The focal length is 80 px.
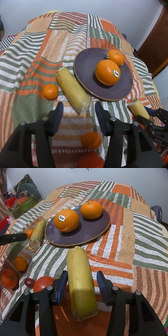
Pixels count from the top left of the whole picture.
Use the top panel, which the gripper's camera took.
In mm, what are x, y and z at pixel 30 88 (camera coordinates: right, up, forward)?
(-120, -10, 149)

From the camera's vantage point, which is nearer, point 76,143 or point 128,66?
point 76,143

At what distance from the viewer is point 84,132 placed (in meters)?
0.137

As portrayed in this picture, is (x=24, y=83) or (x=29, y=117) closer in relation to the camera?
(x=29, y=117)

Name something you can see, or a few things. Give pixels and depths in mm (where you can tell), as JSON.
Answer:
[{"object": "smaller orange", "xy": [116, 57], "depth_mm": 221}, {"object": "purple plate", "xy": [87, 67], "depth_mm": 221}, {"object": "wooden door", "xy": [160, 42]}]

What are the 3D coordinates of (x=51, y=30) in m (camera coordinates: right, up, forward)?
(-0.142, 0.242, 0.274)

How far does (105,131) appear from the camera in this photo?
0.218 feet

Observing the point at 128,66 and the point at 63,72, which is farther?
the point at 128,66

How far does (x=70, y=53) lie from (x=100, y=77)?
0.120 metres

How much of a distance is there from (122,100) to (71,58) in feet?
0.613

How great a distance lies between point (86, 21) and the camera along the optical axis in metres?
0.369

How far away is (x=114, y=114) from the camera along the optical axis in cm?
16.6

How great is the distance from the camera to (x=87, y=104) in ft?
0.479

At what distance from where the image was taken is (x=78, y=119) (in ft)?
0.490

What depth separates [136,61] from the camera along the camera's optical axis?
321 mm

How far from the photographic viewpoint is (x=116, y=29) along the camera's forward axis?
0.470 m

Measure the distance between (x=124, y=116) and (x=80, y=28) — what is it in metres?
0.406

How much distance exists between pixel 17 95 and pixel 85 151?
0.189m
